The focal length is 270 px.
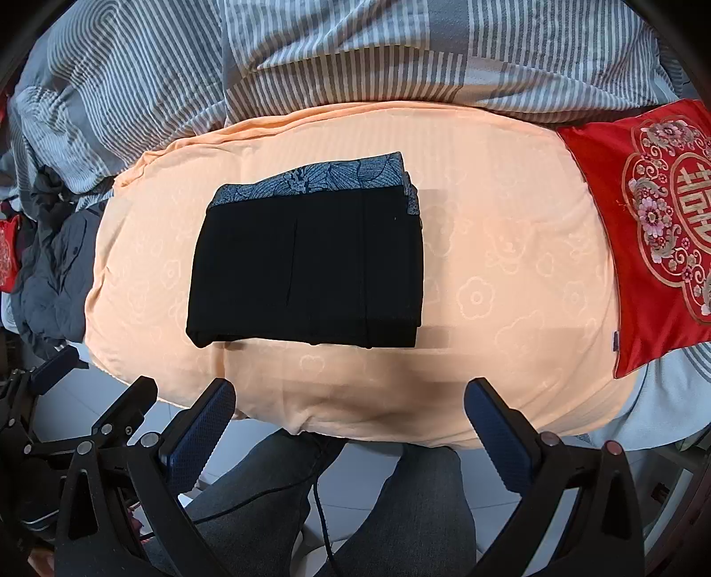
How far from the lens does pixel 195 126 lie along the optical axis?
374 millimetres

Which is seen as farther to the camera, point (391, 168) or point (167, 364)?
point (167, 364)

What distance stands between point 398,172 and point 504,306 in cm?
19.7

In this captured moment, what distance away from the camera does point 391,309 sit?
24.3 cm

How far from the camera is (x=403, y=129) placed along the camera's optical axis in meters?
0.35

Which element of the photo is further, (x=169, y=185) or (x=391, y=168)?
(x=169, y=185)

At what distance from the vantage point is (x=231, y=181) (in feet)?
1.36

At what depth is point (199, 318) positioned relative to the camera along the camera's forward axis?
0.969 ft

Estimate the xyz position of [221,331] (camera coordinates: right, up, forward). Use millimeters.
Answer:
(-148, -33, 291)

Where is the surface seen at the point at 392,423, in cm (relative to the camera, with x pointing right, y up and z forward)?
(5.5, -15.3, 32.1)

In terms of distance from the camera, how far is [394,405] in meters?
0.32

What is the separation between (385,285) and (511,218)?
0.21 meters

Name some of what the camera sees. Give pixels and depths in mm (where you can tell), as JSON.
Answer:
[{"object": "orange sheet", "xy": [511, 275], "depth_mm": 293}, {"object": "red embroidered cushion", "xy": [658, 222]}, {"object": "folded pants", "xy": [307, 266], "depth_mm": 266}]

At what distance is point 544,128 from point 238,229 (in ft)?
1.67

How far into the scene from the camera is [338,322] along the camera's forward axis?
0.828 feet

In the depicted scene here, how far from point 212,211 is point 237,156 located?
0.628 ft

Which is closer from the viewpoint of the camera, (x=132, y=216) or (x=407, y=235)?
(x=407, y=235)

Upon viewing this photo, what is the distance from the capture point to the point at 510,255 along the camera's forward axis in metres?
0.30
